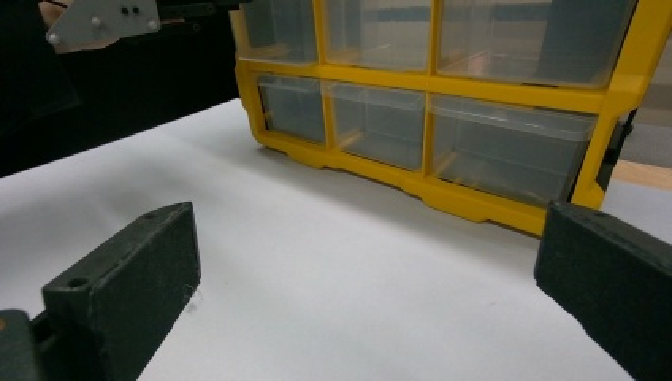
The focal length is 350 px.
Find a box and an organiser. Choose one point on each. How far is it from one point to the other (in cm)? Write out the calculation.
Box: pixel (509, 148), depth: about 27.1 cm
Organiser: pixel (455, 99), depth: about 27.2 cm
Gap across the image: about 5.7 cm
Depth gap = 27.2 - 27.1 = 0.1 cm
Straight-line distance = sqrt(gap across the image^2 + depth gap^2) = sqrt(5.7^2 + 0.1^2) = 5.7 cm
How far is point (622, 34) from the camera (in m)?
0.197
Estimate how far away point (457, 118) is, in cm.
28.6
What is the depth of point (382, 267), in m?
0.266
